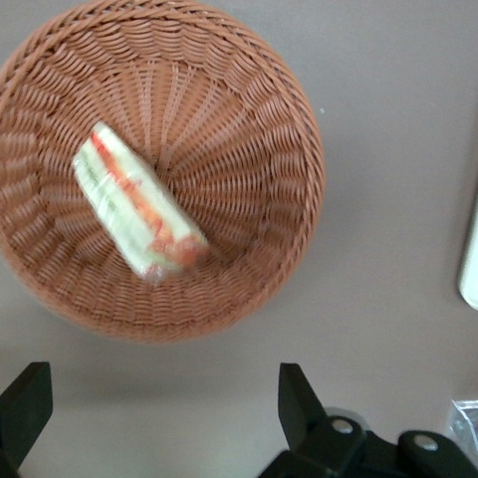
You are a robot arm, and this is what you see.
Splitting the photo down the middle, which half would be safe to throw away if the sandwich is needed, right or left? Right
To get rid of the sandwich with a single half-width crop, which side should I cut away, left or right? Left
